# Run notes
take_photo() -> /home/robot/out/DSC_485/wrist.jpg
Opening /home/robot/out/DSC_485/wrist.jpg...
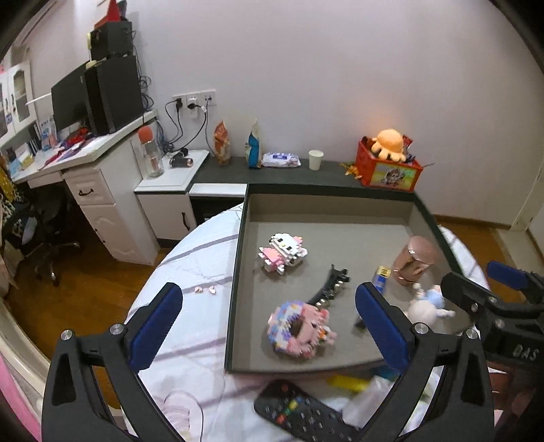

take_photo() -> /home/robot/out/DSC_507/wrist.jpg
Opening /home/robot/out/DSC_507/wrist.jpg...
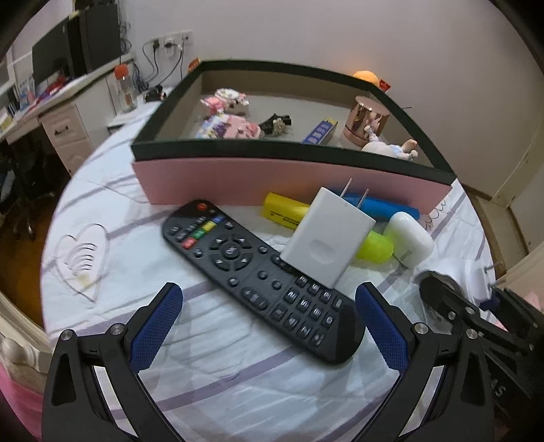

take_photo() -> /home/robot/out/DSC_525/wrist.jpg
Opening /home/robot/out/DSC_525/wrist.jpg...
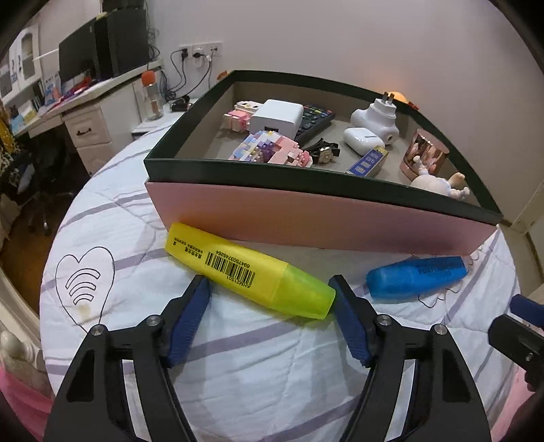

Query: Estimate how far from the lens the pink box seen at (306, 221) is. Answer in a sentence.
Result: The pink box seen at (306, 221) sits about 11.6 cm away.
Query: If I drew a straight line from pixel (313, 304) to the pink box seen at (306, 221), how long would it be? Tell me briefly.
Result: roughly 4.6 cm
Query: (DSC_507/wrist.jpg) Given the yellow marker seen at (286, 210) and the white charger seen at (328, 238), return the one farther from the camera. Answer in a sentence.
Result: The yellow marker is further away.
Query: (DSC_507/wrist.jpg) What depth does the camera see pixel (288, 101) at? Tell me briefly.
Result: 27.8 cm from the camera.
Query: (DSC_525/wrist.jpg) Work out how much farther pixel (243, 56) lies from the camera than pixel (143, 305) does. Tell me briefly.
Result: By about 72.4 cm.
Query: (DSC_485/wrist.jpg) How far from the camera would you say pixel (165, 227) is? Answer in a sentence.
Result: I'd say 106.3 cm.
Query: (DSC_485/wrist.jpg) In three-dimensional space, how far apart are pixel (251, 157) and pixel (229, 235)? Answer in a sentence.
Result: It comes to 78.8 cm.
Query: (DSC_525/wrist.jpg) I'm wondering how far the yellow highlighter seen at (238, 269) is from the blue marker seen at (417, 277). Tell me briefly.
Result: Somewhere around 11.5 cm.
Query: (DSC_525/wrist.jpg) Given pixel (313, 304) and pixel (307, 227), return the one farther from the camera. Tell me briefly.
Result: Pixel (307, 227).
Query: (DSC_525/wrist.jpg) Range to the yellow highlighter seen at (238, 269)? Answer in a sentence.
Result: The camera is 10.5 cm from the yellow highlighter seen at (238, 269).
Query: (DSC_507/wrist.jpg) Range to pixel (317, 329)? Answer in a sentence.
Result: Its depth is about 10.5 cm.
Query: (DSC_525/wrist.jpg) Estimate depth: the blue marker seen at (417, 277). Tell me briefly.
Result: Looks like 11.0 cm.
